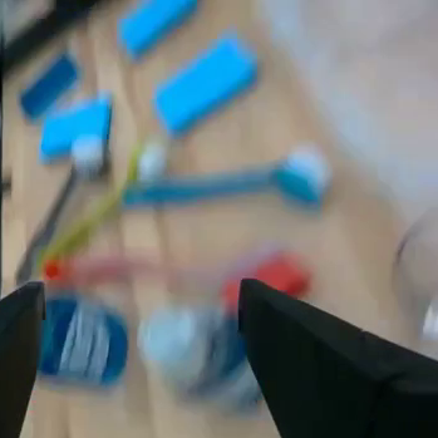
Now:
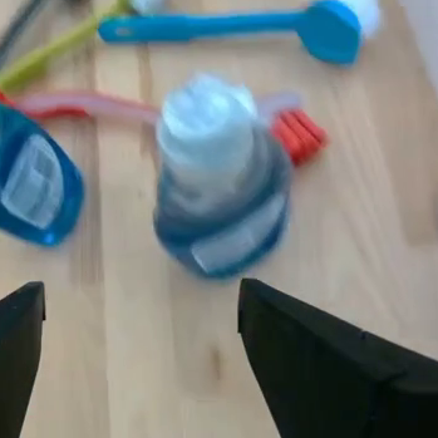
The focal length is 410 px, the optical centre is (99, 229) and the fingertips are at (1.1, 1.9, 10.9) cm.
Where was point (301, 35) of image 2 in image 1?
[278, 188]
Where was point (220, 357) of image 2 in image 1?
out of view
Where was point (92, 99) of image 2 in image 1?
[123, 260]
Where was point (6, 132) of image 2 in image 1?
[60, 304]
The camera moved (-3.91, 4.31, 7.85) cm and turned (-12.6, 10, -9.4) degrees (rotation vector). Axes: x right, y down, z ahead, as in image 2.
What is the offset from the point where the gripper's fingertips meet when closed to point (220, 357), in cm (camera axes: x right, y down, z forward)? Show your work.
Same point in image 1: out of view, so can't triangulate
Depth: about 25.6 cm
Right of the camera = (x - centre x) * depth / focal length = (220 - 99) * 25.6 / 410 = 7.6 cm
Down from the camera = (y - centre y) * depth / focal length = (357 - 229) * 25.6 / 410 = 8.0 cm
From the fingertips = (right, down, depth) - fingertips = (7.6, 8.0, 25.6) - (1.1, 1.9, 10.9) = (6.5, 6.1, 14.7) cm
Between the fingers? no
